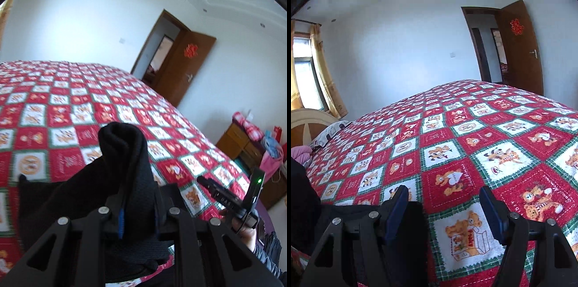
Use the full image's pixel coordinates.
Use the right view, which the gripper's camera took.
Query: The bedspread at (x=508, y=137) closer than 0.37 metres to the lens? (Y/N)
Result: Y
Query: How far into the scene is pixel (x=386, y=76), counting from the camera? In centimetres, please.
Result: about 206.9 centimetres
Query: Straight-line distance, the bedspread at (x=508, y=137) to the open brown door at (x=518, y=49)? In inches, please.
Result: about 104.8 inches
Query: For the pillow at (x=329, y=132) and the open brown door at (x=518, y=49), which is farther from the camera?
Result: the open brown door
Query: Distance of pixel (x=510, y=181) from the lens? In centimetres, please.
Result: about 15.7 centimetres
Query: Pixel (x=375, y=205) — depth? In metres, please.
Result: about 0.222 metres
